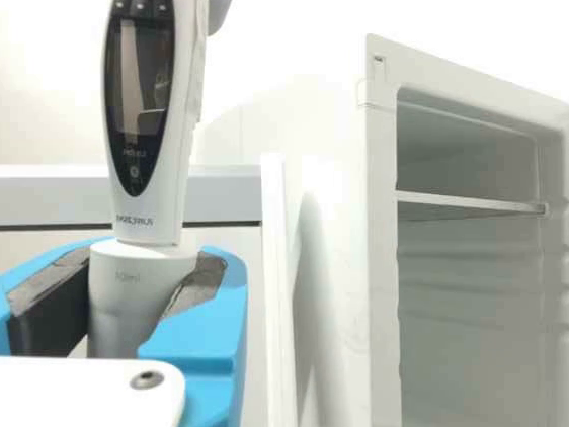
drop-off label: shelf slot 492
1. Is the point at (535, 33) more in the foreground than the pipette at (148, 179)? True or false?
false
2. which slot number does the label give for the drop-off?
slot 492
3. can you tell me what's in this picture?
a blue gripper is holding a white handheld device with a dark screen, next to an open white cabinet with a shelf inside.
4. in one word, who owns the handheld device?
unknown
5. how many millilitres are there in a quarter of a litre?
there are 250 millilitres in a quarter of a litre.
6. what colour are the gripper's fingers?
bright blue
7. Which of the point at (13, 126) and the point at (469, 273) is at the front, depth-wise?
the point at (469, 273)
